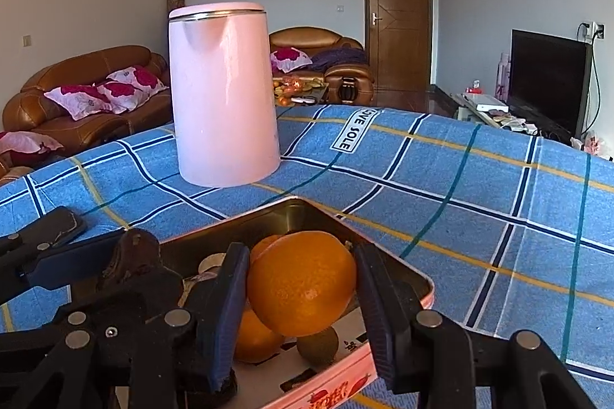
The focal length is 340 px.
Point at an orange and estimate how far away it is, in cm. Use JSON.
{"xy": [302, 282], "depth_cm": 10.3}
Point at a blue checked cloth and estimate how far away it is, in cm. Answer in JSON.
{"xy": [538, 234], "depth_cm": 27.3}
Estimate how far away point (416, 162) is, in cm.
39.1
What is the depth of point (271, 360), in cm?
18.5
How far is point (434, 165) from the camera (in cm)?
37.7
